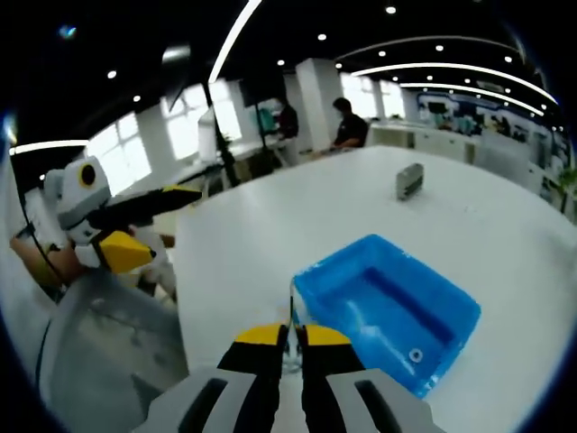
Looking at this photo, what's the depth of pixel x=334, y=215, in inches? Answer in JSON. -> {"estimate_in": 15.5}
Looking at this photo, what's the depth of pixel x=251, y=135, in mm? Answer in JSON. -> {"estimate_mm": 3835}
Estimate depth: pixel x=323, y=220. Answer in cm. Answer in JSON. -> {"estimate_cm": 38.3}
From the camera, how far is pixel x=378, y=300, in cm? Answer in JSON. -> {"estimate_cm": 19.9}
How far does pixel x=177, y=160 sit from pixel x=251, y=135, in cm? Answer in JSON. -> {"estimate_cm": 170.1}
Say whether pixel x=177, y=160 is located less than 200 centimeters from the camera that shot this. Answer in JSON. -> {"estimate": false}
